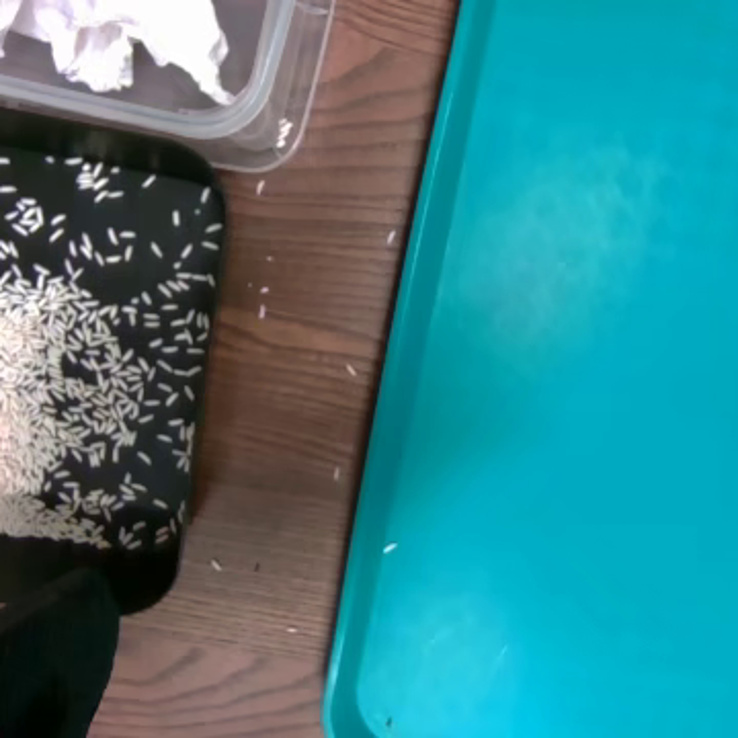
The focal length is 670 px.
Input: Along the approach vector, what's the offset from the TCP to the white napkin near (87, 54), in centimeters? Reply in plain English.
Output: Only counting the approach direction, the white napkin near (87, 54) is forward of the fingertip plane by 20.0 cm.
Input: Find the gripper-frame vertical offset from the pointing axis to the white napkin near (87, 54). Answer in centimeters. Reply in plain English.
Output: For the arm to point straight at the white napkin near (87, 54), its up/down shift in the gripper's frame is 7.0 cm up.
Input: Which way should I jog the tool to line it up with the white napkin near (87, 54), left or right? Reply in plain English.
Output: Relative to my fingers, the white napkin near (87, 54) is on my left.
